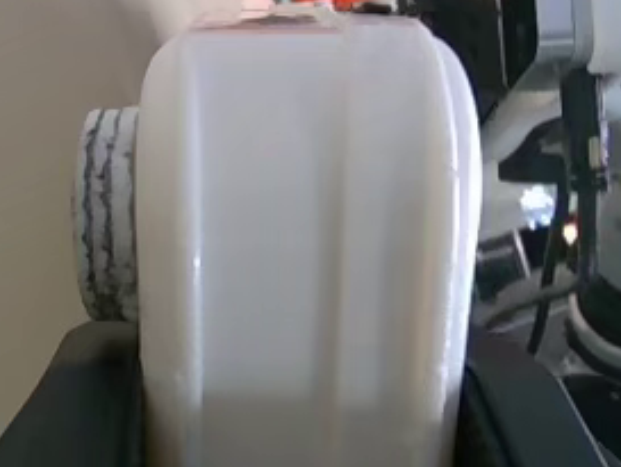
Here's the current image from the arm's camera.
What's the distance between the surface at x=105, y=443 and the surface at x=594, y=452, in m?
0.036 m
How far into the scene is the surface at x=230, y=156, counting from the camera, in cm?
6.7 cm
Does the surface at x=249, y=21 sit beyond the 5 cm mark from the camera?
yes
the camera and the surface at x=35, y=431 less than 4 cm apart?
no
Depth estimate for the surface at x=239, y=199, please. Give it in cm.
6.7 cm
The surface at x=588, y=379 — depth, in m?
0.438 m
